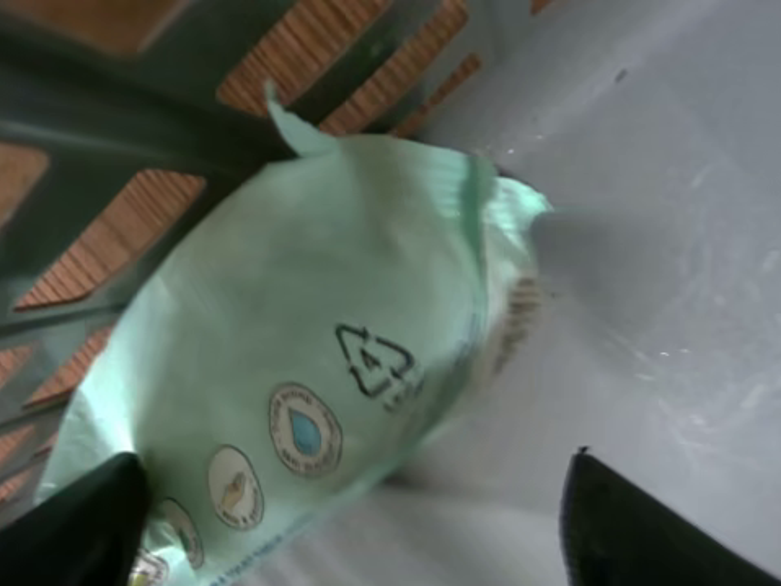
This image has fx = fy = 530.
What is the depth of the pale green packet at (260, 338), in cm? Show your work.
Physical span: about 5.2 cm
Edges: (160, 268), (414, 445)
Span in pixels = sqrt((414 - 160)^2 + (445 - 268)^2) = 310 px
Distance from the camera = focal length * physical span / span in pixels = 530 * 5.2 / 310 = 8.9 cm
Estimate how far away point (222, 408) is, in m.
0.085
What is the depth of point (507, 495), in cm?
13.4
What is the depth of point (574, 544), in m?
0.086
